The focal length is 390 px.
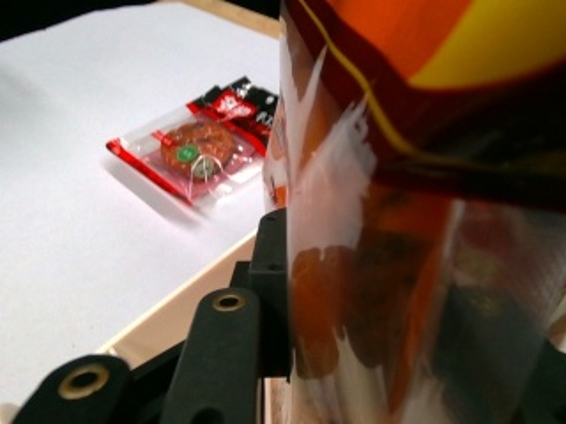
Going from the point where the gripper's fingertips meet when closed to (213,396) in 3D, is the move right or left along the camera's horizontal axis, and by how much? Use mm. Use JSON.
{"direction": "left", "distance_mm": 24}

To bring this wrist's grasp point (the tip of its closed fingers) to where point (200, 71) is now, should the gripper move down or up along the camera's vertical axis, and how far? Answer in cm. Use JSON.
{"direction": "up", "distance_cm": 17.0}

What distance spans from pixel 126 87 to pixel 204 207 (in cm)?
22.2

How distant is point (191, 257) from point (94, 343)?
0.077 metres

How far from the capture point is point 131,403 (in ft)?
0.209

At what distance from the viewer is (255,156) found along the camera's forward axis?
1.085ft

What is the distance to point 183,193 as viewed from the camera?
295 millimetres

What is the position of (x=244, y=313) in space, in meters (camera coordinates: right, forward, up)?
(-0.007, 0.075, -0.020)

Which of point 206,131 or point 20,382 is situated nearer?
point 20,382

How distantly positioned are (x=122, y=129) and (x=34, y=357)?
22.4 cm

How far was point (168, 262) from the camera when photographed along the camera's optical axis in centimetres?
26.9

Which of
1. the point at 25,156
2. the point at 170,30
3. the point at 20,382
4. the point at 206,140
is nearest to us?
the point at 20,382

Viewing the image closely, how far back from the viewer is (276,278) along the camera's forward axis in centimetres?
9.0

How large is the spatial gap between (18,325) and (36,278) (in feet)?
0.115

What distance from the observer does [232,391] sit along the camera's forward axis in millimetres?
57

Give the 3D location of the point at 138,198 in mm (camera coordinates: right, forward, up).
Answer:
(-115, 313, 11)

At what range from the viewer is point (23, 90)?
44.3 centimetres

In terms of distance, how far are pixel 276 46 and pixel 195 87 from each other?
12.6 cm

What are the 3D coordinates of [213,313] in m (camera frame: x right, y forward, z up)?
(-0.013, 0.076, -0.020)

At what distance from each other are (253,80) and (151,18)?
250mm

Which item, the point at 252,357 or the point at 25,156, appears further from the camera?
the point at 25,156

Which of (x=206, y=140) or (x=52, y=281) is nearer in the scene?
(x=52, y=281)

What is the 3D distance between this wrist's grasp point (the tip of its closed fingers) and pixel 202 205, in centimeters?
20.4

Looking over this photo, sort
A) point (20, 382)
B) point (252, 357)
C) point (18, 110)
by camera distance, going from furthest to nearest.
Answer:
point (18, 110), point (20, 382), point (252, 357)

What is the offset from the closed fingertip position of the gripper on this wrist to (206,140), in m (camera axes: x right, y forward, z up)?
(-0.078, 0.214, 0.067)

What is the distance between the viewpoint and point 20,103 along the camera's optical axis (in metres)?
0.425

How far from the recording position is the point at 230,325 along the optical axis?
7.2cm
